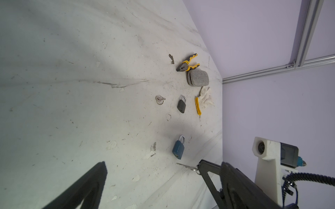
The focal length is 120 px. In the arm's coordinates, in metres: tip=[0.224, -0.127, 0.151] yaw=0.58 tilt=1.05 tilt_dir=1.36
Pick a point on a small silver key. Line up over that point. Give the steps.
Small silver key: at (186, 166)
Spot straight below the gripper: (92, 151)
Offset right in the image: about 0.277 m
Offset up in the image: about -0.082 m
Image right, in the arm's axes = (cos(yaw), sin(yaw)) = (cos(0.58), sin(0.58)) = (0.836, 0.548)
Image up, in the arm's axes = (-sin(yaw), cos(yaw)) = (-0.548, 0.836)
Move = offset right * image right + offset up * image up = 0.277 * (0.836, 0.548) + (-0.082) * (-0.548, 0.836) = (0.277, 0.083) m
New position = tip + move = (0.224, -0.127) + (0.277, 0.083) = (0.501, -0.044) m
Length of the move = sqrt(0.277^2 + 0.083^2) = 0.289 m
Already lined up (within 0.02 m)? 0.289 >= 0.02, so no
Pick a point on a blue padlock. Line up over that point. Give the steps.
Blue padlock: at (178, 147)
Spot straight below the gripper: (92, 151)
Offset right in the image: about 0.213 m
Offset up in the image: about -0.020 m (measured parallel to the ground, though from here the point appears above the landing spot)
Image right, in the arm's axes = (cos(yaw), sin(yaw)) = (cos(0.58), sin(0.58)) = (0.836, 0.548)
Image up, in the arm's axes = (-sin(yaw), cos(yaw)) = (-0.548, 0.836)
Move = offset right * image right + offset up * image up = 0.213 * (0.836, 0.548) + (-0.020) * (-0.548, 0.836) = (0.189, 0.100) m
New position = tip + move = (0.224, -0.127) + (0.189, 0.100) = (0.413, -0.027) m
Length of the move = sqrt(0.189^2 + 0.100^2) = 0.214 m
Already lined up (within 0.02 m)? 0.214 >= 0.02, so no
